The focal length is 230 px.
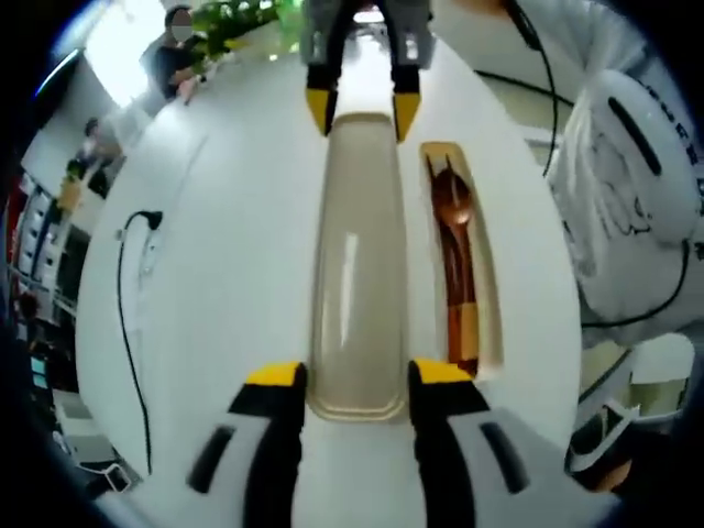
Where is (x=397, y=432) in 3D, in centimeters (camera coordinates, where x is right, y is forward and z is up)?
(3.4, 15.6, -14.6)

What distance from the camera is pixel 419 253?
207 mm

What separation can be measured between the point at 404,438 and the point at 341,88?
19.70 inches

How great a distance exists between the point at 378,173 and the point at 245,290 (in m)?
0.173

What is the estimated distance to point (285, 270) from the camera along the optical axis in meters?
0.220

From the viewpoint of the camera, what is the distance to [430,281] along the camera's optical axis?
197 millimetres

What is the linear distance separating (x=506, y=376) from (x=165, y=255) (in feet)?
1.476

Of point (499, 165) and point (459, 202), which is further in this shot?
point (499, 165)

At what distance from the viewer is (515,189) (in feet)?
0.711

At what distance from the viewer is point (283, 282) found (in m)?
0.216

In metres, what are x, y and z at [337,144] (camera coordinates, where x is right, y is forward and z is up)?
(-0.017, 0.170, 0.096)

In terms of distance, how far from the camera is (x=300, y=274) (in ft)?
0.709

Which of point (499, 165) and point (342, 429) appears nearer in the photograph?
point (342, 429)

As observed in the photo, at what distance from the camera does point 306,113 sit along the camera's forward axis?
0.308 m

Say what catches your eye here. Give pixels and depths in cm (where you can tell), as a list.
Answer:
- open case (492, 308): 16.9 cm
- white shirt (627, 187)
- brown spoon (451, 198): 19.5 cm
- white table (220, 275): 22.9 cm
- lid (358, 264): 13.6 cm
- black cable (123, 319)

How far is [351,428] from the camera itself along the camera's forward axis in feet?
0.533

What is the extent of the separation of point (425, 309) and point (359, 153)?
14.0 centimetres

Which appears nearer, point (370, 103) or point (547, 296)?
point (547, 296)
